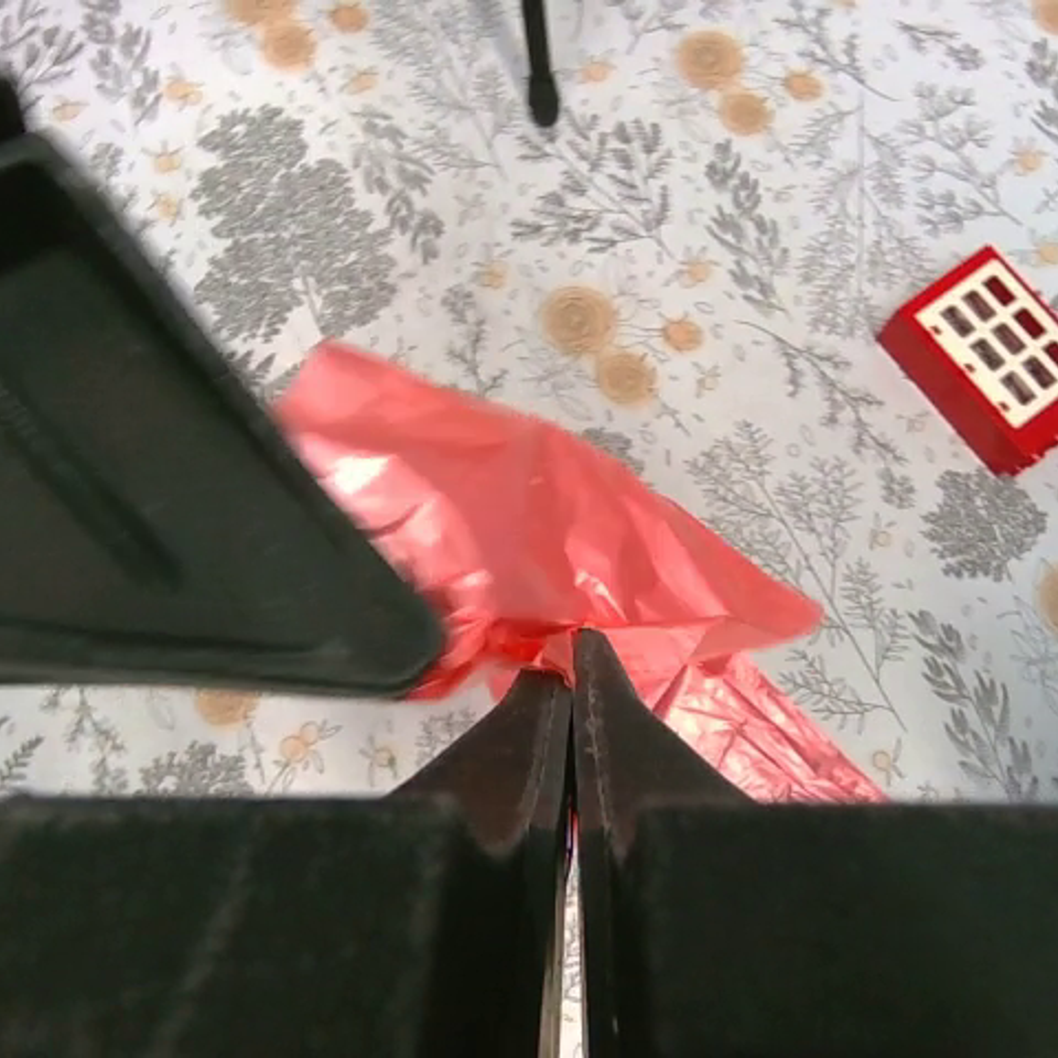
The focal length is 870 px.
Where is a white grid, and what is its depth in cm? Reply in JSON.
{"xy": [1026, 369], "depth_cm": 41.7}
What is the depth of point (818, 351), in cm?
45.3
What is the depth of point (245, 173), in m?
0.473
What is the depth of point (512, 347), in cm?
45.1
